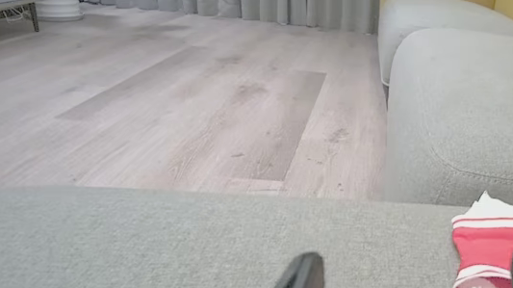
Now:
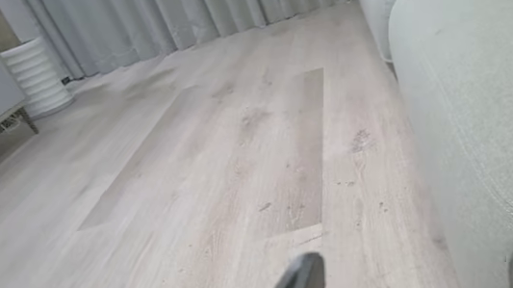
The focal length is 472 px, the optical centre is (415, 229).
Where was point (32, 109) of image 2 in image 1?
[41, 9]
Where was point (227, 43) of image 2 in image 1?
[246, 25]
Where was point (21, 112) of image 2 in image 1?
[30, 7]
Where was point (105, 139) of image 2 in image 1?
[104, 58]
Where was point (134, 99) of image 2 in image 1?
[142, 37]
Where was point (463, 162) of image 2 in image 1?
[417, 131]
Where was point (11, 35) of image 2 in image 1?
out of view
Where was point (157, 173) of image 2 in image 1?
[146, 100]
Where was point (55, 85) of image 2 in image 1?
out of view
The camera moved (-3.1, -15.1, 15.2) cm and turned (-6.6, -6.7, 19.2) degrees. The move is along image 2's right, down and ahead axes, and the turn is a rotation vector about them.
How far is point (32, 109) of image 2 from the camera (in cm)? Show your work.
Same point in image 1: (41, 9)
Lens distortion: too large to triangulate
Estimated depth ≈ 241.5 cm
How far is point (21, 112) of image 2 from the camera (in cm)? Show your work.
Same point in image 1: (30, 7)
Lens distortion: too large to triangulate
Estimated depth ≈ 220.4 cm
